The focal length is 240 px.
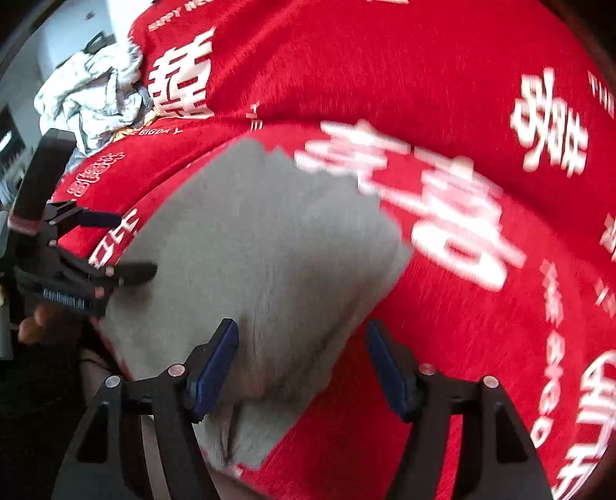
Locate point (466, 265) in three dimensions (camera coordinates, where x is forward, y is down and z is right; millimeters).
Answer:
(200, 4, 165)

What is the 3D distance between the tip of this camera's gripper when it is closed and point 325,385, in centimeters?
5.4

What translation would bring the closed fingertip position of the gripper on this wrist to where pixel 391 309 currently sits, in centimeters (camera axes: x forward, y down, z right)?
(4.9, 0.2, 6.9)

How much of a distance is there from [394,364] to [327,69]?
442 millimetres

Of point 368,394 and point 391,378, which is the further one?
point 368,394

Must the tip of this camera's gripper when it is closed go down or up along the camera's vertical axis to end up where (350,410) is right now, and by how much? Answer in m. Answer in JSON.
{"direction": "down", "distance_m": 0.065}

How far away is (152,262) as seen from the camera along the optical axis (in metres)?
0.186

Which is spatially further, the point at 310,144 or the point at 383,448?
the point at 310,144

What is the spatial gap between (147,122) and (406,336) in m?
0.881

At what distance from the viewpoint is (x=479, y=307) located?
17.2 cm

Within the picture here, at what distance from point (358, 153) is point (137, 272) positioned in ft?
1.153

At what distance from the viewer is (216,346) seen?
9.5 cm

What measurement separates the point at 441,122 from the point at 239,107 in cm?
43.5

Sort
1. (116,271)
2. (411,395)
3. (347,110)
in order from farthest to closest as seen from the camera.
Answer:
(347,110) → (116,271) → (411,395)

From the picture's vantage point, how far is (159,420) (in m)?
0.049

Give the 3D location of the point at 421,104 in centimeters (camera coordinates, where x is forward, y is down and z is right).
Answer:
(28.4, -25.0, 18.8)

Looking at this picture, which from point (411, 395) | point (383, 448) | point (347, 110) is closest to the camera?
point (411, 395)

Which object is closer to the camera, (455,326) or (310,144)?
(455,326)

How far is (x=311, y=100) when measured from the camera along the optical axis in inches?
14.51

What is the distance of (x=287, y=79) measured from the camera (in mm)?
357

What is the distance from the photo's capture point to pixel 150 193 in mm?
332

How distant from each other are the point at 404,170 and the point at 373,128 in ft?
0.374

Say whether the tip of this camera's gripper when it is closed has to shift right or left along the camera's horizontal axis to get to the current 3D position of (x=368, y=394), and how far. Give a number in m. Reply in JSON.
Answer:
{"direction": "right", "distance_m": 0.044}

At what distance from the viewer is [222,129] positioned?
0.486m

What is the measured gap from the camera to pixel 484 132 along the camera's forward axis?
254mm

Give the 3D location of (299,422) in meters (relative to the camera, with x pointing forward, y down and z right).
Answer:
(0.133, 0.108, -0.003)

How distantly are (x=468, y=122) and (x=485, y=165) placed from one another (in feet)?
0.270
